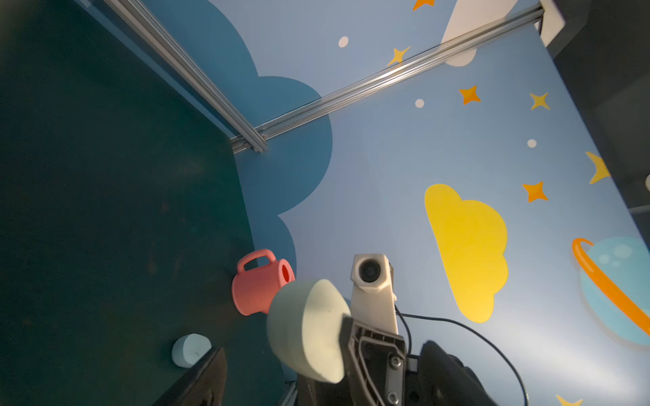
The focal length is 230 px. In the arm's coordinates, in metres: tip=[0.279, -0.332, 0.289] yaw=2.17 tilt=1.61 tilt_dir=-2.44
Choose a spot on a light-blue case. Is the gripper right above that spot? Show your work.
Light-blue case: at (190, 349)
Going straight down, the gripper lands: left of the picture
Gap right in the picture ≈ 0.118 m
Gap up in the picture ≈ 0.170 m
Picture right, in the arm's axes = (cos(yaw), sin(yaw)) = (cos(2.17), sin(2.17)) = (-0.564, 0.826)
Picture up, in the arm's axes = (-sin(yaw), cos(yaw)) = (-0.826, -0.564)
Move = gap right × picture right + gap up × picture up = 0.118 × (-0.564, 0.826) + 0.170 × (-0.826, -0.564) = (-0.207, 0.002) m
New position = tip + move = (0.279, -0.332) + (-0.207, 0.002) = (0.072, -0.330) m
Length of the move = √((-0.207)² + 0.002²) = 0.207 m
Lined up (within 0.02 m)? 0.207 ≥ 0.02, so no
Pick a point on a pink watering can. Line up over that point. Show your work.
Pink watering can: at (258, 281)
Going straight down, the gripper lands: left of the picture
Gap right in the picture ≈ 0.137 m
Gap up in the picture ≈ 0.321 m
Picture right, in the arm's axes = (cos(yaw), sin(yaw)) = (cos(2.17), sin(2.17)) = (-0.564, 0.826)
Picture up, in the arm's axes = (-sin(yaw), cos(yaw)) = (-0.826, -0.564)
Move = gap right × picture right + gap up × picture up = 0.137 × (-0.564, 0.826) + 0.321 × (-0.826, -0.564) = (-0.342, -0.068) m
New position = tip + move = (0.279, -0.332) + (-0.342, -0.068) = (-0.063, -0.400) m
Length of the move = √((-0.342)² + (-0.068)²) = 0.349 m
Lined up already (within 0.02 m)? 0.349 ≥ 0.02, so no
